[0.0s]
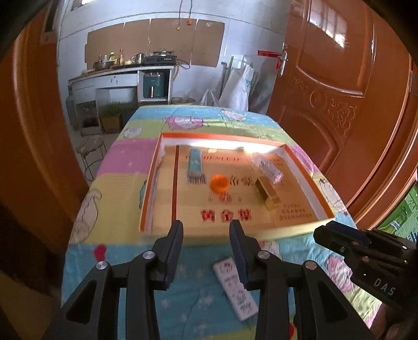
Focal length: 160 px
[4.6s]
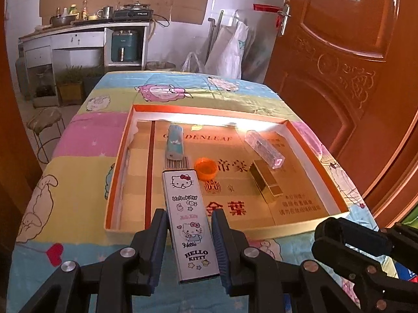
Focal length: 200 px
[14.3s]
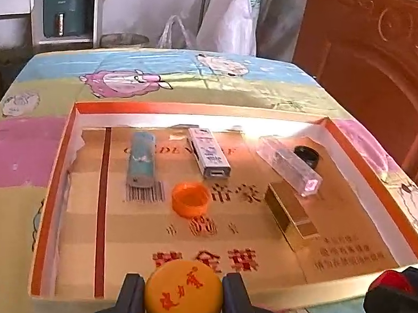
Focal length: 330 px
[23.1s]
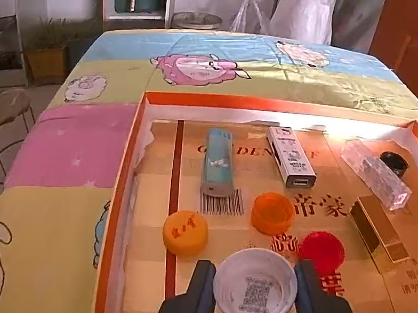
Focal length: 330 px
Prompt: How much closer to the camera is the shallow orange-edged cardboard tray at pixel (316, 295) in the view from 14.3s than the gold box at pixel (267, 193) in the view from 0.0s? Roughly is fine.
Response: 5cm

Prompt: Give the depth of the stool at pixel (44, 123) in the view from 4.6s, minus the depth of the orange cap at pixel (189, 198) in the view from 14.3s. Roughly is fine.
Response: 65cm

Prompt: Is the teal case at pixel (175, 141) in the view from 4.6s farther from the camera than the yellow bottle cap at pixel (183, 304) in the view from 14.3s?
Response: yes

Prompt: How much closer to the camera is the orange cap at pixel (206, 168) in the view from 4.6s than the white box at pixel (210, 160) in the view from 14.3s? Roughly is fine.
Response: 4cm

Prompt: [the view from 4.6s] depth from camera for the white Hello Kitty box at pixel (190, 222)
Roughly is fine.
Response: 12cm

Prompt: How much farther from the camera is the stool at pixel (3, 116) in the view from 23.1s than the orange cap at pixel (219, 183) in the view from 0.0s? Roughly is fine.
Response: 61cm

